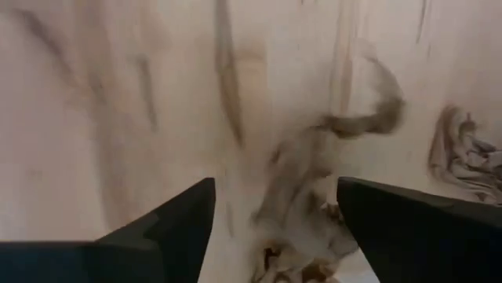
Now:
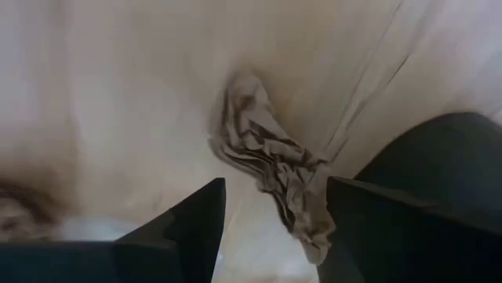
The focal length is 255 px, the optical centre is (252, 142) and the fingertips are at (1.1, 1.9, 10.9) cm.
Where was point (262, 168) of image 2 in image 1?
[488, 183]
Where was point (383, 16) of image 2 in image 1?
out of view
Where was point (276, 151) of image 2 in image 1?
[498, 162]
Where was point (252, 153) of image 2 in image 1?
[477, 171]
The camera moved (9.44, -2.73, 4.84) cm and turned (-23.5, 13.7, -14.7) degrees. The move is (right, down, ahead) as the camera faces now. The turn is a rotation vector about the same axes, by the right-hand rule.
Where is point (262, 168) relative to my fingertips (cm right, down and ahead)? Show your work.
Match in image 1: (488, 183)
Lens distortion: small
Without the rotation = (488, 183) rotated by (23.5, -13.7, 14.7) degrees = (389, 122)
Parallax in x = 389 - 262 = 127 px
Pixels from centre = 389 - 252 = 137 px
Depth = (focal length · move right - pixels from centre · move ahead) / parallax = (255 · 9.44 - 137 · 4.84) / 127 = (2407.2 - 663.08) / 127 = 1744.12 / 127 = 13.7 cm
Right of the camera = (x - centre x) · depth / focal length = (262 - 252) · 13.7 / 255 = 0.5 cm
Down from the camera = (y - centre y) · depth / focal length = (168 - 142) · 13.7 / 255 = 1.4 cm
From the fingertips = (right, down, depth) - fingertips = (0.5, 1.4, 13.7) - (1.1, 1.9, 10.9) = (-0.6, -0.5, 2.8) cm
Would closing now pinch that exact spot? no
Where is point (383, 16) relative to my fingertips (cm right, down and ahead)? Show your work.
Match in image 1: out of view, so can't triangulate
Depth by eye ≈ 10.4 cm
Right of the camera = (x - centre x) · depth / focal length = (383 - 252) · 10.4 / 255 = 5.3 cm
Down from the camera = (y - centre y) · depth / focal length = (16 - 142) · 10.4 / 255 = -5.1 cm
From the fingertips = (right, down, depth) - fingertips = (5.3, -5.1, 10.4) - (1.1, 1.9, 10.9) = (4.2, -7.0, -0.5) cm
Would closing now pinch that exact spot? no
